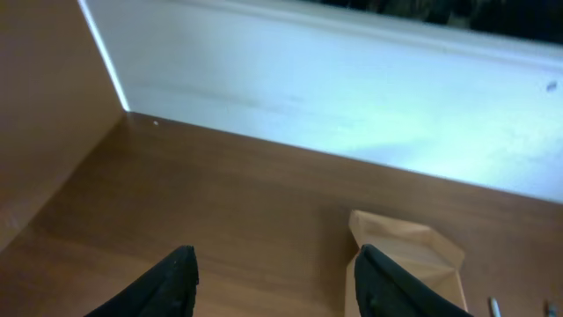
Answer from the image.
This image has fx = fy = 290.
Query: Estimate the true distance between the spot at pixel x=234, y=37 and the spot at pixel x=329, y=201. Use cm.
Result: Approximately 46.3 cm
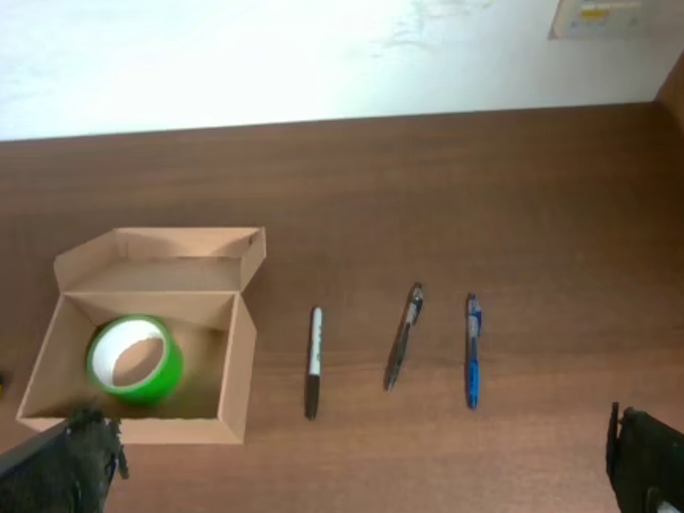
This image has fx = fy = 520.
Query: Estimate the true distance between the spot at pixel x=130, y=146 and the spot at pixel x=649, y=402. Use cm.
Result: Approximately 79.4 cm
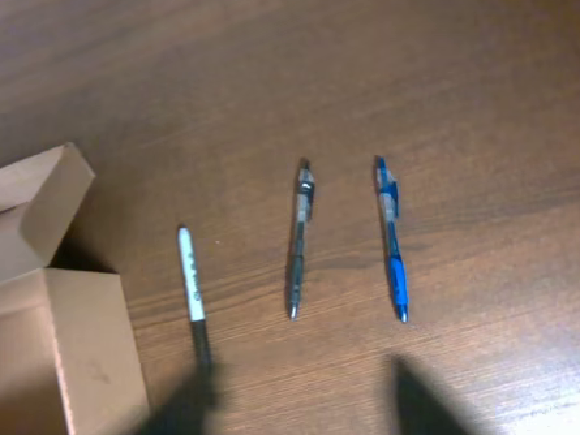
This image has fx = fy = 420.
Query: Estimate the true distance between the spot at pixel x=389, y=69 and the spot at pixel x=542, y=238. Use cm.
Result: Approximately 20.5 cm
